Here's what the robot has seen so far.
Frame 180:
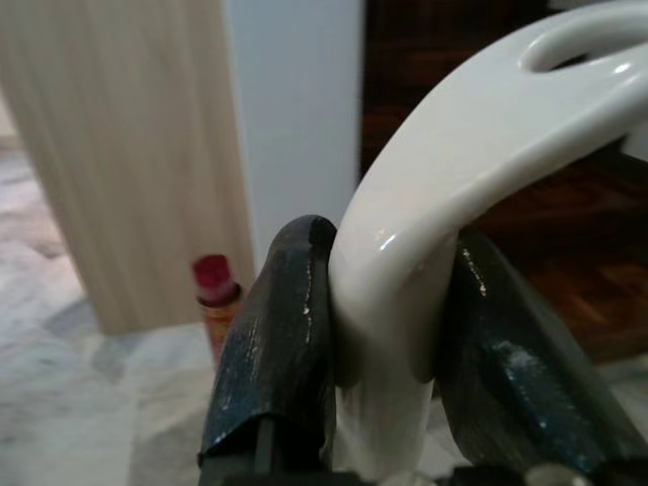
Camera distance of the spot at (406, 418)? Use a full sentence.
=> The estimated depth of the spot at (406, 418) from the camera is 8.4 cm.
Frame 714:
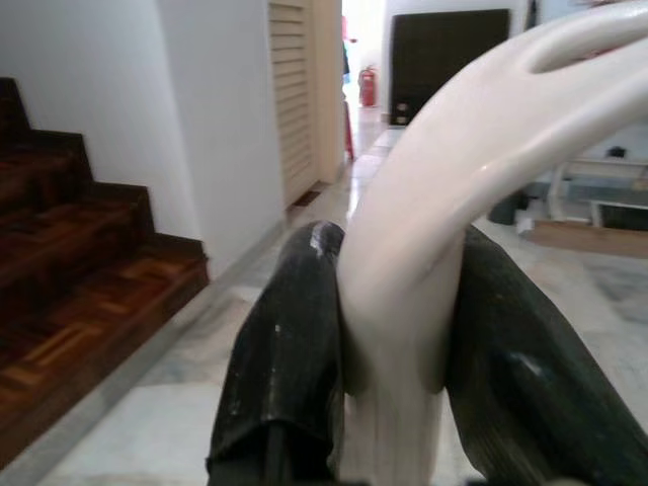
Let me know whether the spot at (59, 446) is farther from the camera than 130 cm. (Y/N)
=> N.
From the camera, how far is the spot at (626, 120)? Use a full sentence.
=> In camera coordinates, the spot at (626, 120) has a depth of 7.2 cm.
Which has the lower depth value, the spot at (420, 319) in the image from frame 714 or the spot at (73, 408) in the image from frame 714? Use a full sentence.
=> Weighing the spot at (420, 319) in the image from frame 714 against the spot at (73, 408) in the image from frame 714 for camera distance, the nearer is the spot at (420, 319) in the image from frame 714.
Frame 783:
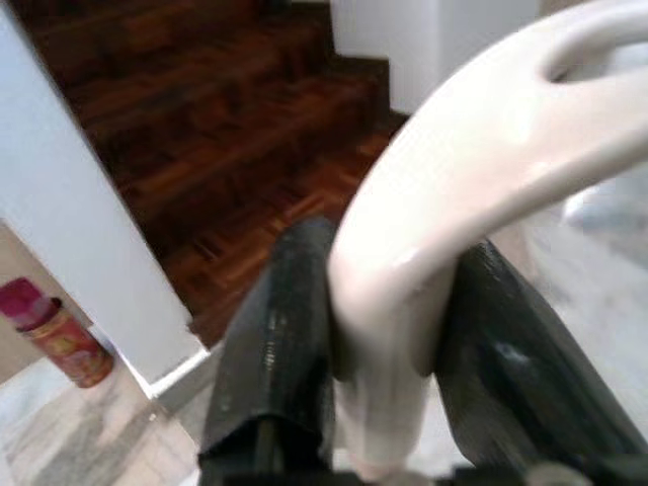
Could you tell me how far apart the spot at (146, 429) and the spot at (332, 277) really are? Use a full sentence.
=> A string stretched from the spot at (146, 429) to the spot at (332, 277) would measure 102.7 cm.
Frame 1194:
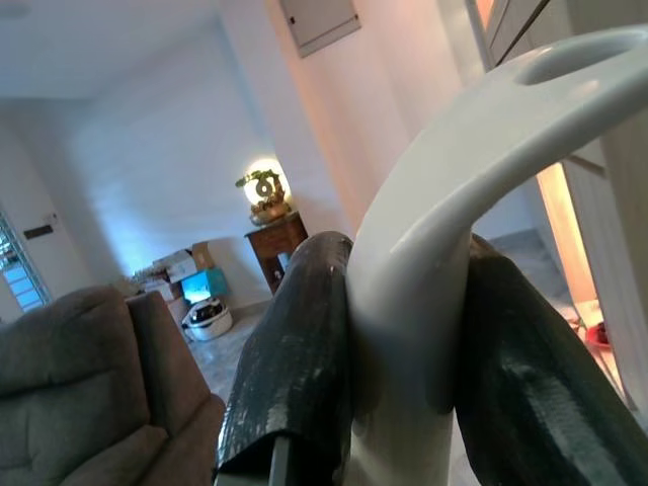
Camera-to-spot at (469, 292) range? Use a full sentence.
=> From the viewpoint of this photo, the spot at (469, 292) is 6.7 cm away.
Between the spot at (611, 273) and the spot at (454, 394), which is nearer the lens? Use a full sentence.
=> In the depth comparison of the spot at (454, 394) and the spot at (611, 273), the closer one is the spot at (454, 394).
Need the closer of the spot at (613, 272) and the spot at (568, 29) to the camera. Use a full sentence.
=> Of the spot at (613, 272) and the spot at (568, 29), the camera is closer to the spot at (568, 29).
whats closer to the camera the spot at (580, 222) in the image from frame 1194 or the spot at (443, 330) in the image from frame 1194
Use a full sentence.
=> Looking at the spot at (580, 222) in the image from frame 1194 and the spot at (443, 330) in the image from frame 1194, the camera sits closer to the spot at (443, 330) in the image from frame 1194.
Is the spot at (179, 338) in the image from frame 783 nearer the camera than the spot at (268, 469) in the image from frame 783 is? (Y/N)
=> N.
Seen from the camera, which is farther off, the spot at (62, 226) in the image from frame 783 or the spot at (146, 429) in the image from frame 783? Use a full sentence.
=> Of the two, the spot at (62, 226) in the image from frame 783 and the spot at (146, 429) in the image from frame 783, the farther is the spot at (146, 429) in the image from frame 783.
